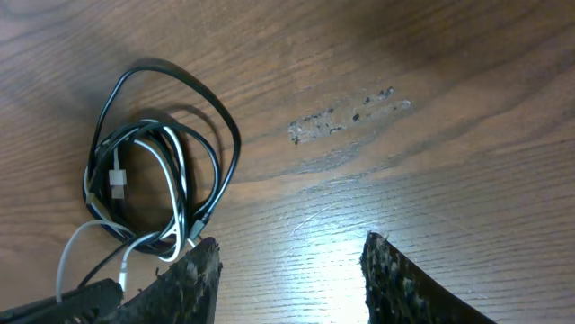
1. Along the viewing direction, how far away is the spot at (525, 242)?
Roughly 17.1 centimeters from the viewpoint.
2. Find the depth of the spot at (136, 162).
Roughly 26.4 centimeters from the viewpoint.
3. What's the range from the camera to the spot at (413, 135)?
18.2 centimeters.
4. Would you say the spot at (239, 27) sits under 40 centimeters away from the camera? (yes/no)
Yes
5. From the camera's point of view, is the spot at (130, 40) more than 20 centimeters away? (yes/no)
Yes
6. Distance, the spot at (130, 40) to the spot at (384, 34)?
They're about 20.2 centimeters apart.
